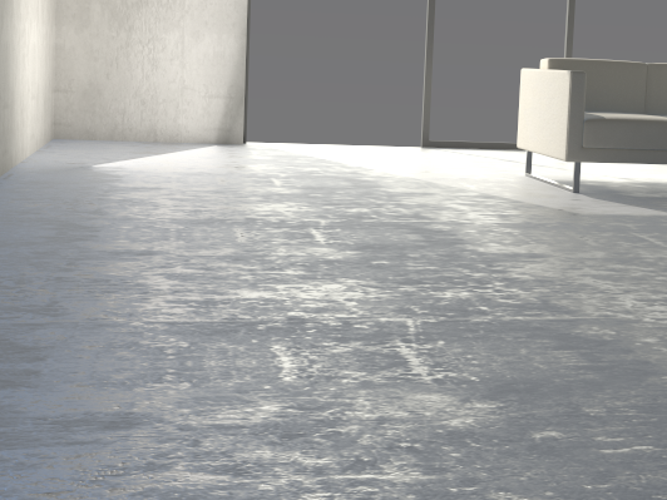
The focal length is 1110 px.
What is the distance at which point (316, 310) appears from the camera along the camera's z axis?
2.67m

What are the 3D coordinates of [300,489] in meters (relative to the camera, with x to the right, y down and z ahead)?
(-0.04, 0.33, 1.58)

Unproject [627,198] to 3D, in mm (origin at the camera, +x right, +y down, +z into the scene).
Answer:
(1389, -240, 5163)

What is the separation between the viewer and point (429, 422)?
1.87 m

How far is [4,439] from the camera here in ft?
5.77

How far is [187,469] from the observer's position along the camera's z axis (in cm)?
165

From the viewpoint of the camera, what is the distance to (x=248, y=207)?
440 cm

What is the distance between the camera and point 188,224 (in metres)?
3.91

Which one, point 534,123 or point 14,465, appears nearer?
point 14,465

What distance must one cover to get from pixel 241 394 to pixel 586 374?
68cm

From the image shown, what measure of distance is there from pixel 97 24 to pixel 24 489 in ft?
19.6

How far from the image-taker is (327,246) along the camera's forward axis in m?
3.57

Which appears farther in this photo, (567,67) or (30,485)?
(567,67)

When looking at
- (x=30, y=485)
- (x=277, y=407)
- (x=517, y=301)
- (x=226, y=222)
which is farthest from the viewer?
(x=226, y=222)

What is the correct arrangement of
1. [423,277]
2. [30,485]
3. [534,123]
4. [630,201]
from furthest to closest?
[534,123] → [630,201] → [423,277] → [30,485]

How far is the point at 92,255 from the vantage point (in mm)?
3289

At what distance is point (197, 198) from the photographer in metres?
4.61

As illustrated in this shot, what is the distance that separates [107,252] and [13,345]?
1057mm

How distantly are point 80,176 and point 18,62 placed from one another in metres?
0.74

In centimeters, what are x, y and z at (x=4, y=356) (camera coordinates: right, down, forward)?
(-62, 20, 221)

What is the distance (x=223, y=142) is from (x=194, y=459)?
5820 mm

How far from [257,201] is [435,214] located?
749 mm
